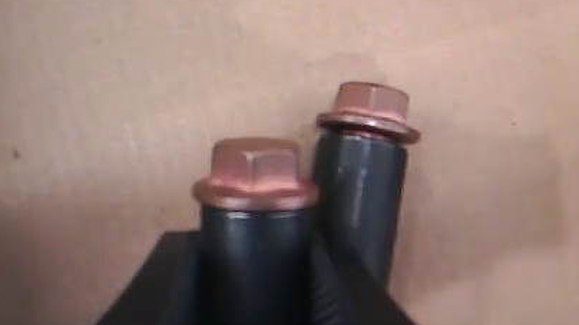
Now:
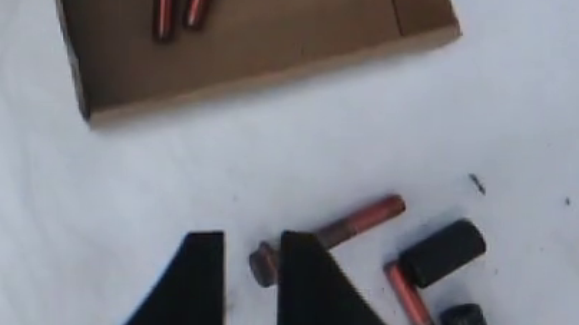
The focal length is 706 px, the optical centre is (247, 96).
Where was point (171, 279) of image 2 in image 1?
on the gripper
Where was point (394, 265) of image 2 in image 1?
out of view
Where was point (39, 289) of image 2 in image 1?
out of view
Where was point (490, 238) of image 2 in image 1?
out of view
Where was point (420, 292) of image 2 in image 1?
out of view
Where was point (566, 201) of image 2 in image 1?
out of view
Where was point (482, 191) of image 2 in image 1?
out of view
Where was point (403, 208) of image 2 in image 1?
out of view
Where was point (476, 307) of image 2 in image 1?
out of view
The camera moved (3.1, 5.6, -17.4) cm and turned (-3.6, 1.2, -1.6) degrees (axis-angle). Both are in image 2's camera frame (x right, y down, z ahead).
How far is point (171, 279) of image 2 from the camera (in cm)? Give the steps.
In image 1: it moves with the camera, so can't triangulate
Depth by eye ≈ 9.7 cm
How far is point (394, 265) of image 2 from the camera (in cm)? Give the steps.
In image 1: out of view, so can't triangulate
Depth by eye ≈ 31.5 cm
